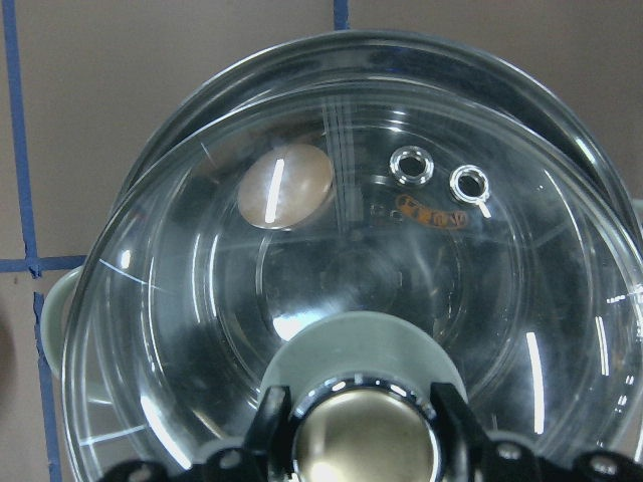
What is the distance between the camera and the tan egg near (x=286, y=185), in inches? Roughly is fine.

Roughly 10in

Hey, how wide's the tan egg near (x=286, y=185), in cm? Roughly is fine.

Roughly 6cm

